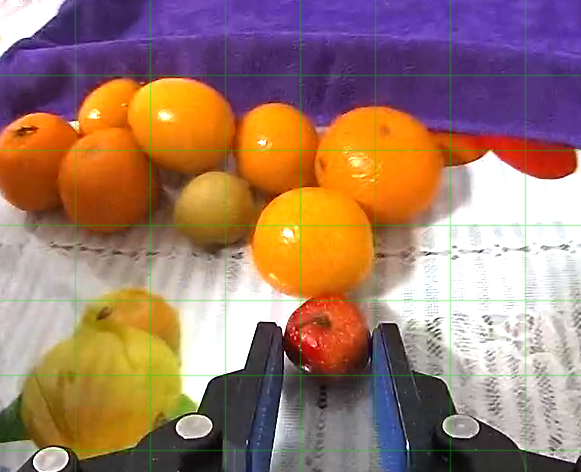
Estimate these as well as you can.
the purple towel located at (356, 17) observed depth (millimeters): 244
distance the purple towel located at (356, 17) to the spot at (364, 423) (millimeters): 215
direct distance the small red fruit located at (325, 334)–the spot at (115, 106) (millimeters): 133
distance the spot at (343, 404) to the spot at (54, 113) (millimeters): 206
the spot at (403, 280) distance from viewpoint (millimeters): 143
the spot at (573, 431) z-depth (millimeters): 102
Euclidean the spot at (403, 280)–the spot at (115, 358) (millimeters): 92
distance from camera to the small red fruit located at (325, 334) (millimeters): 115
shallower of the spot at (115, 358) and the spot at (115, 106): spot at (115, 358)
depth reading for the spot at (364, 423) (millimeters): 116
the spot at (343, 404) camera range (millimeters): 121
